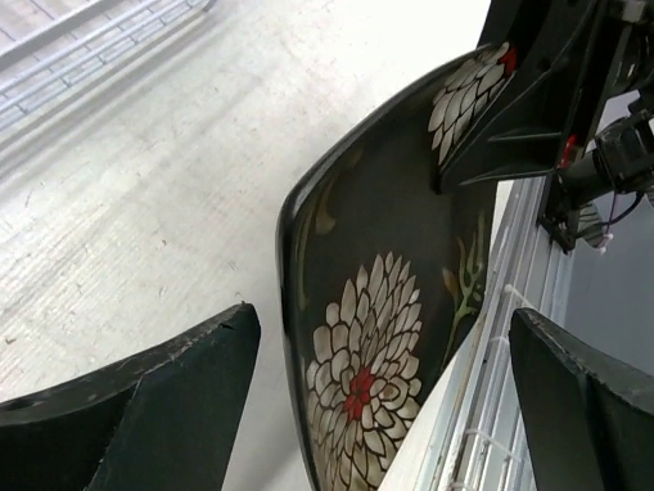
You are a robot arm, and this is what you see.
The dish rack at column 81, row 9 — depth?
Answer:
Roughly 20.2 cm.
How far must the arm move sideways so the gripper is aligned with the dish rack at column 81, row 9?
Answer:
About 12.4 cm left, I think.
